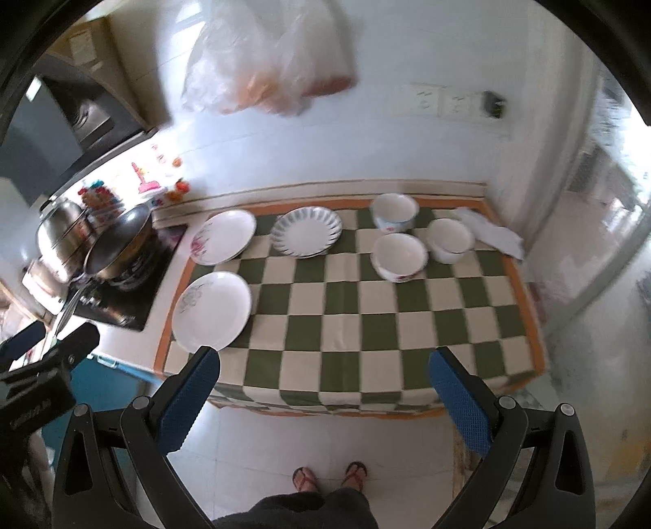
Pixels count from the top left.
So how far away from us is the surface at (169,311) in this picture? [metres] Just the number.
0.562

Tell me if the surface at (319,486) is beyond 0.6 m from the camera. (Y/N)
Y

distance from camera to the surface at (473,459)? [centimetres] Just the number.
78.8

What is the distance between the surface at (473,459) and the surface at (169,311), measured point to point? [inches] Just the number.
53.4

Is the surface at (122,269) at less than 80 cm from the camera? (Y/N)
Y

